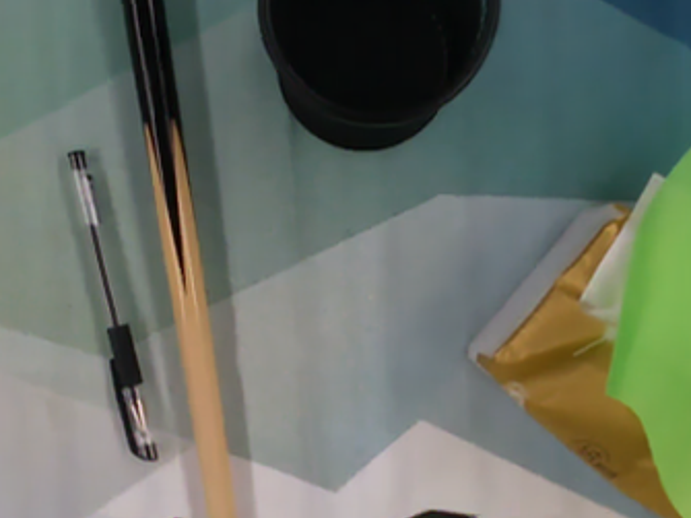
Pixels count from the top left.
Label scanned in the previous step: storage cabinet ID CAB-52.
Distance of the pen holder near (380, 19) relative to the worktop near (347, 318) (cm)? Roughly is fine. Return JSON.

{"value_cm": 14}

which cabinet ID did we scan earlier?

CAB-52

How far back from the lens is the stick near (178, 215) (cm)? Roughly is fine. Return JSON.

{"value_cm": 43}

What's the distance between the stick near (178, 215) and pixel (273, 164) (cm)? Roughly is fine. Return JSON.

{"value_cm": 5}

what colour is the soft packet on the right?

gold, with a whitish edge

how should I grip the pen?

pinch gently across its barrel, near the middle

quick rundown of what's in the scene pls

A pen and a long tapered stick lie side by side on the left, with a round open container at the top. A soft packet with white tissue-like material is on the right, partly covered by a bright green shape. Everything sits on a surface with a geometric pattern.

